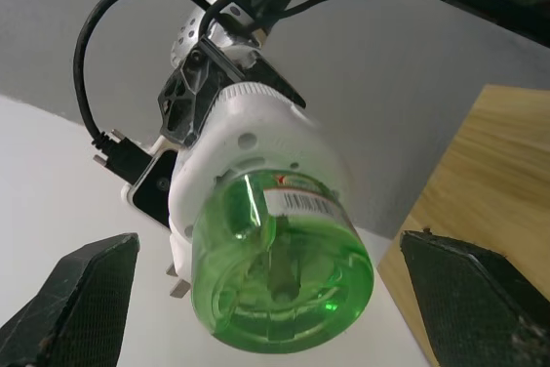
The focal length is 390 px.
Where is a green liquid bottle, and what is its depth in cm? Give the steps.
Location: (280, 300)
Opposite edges: (282, 171), (282, 352)
Span in the image = 352 - 171 = 181 px
Real span ≈ 5.5 cm
Distance from the camera = focal length · real span / span in the image = 390 · 5.5 / 181 = 11.9 cm
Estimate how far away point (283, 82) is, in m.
0.208
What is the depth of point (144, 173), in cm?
21.9
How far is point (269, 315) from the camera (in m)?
0.113
